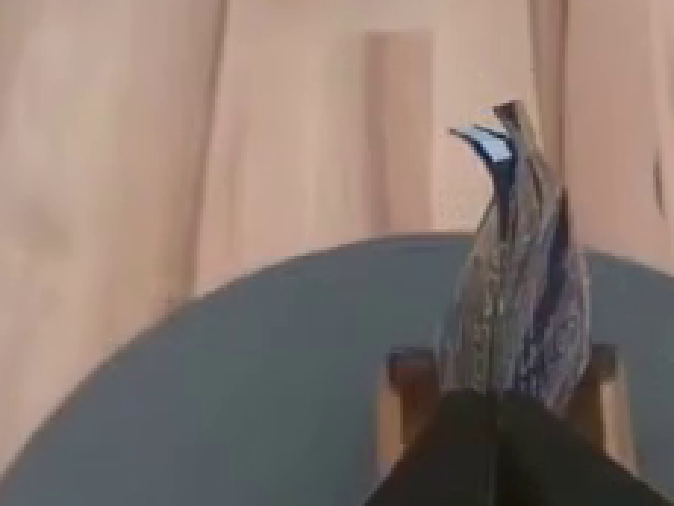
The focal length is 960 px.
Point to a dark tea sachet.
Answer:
(516, 269)

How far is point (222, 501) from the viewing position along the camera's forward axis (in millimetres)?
344

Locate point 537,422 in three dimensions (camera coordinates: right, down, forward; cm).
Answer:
(2.0, 1.7, 9.4)

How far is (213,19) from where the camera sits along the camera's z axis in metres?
0.435

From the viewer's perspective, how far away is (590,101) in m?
0.394

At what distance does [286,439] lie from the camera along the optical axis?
0.351m

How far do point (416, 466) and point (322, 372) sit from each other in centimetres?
27.8

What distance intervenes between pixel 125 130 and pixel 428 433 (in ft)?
1.138

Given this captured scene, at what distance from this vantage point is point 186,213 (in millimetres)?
396

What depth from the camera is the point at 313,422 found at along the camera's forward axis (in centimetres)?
35.2

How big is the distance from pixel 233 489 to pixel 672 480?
15.6 centimetres

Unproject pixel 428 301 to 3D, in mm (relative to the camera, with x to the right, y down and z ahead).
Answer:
(36, 19, 365)

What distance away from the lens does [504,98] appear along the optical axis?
1.310 feet

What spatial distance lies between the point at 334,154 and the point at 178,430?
0.422 feet

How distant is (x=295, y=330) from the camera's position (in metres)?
0.367
